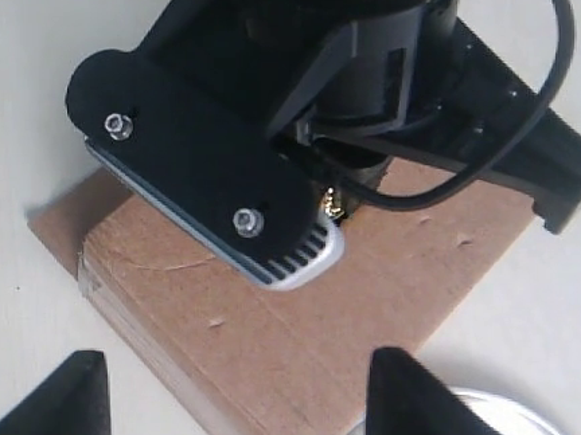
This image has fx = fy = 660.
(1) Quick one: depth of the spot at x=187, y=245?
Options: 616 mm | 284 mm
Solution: 284 mm
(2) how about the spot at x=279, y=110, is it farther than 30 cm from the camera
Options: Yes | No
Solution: No
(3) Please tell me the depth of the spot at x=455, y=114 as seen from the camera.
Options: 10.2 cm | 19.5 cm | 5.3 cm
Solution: 19.5 cm
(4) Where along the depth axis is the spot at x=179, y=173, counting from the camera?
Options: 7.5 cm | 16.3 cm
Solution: 16.3 cm
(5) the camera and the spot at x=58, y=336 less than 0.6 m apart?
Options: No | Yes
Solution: Yes
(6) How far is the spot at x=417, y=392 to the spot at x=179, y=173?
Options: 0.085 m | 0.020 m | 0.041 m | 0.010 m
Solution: 0.085 m
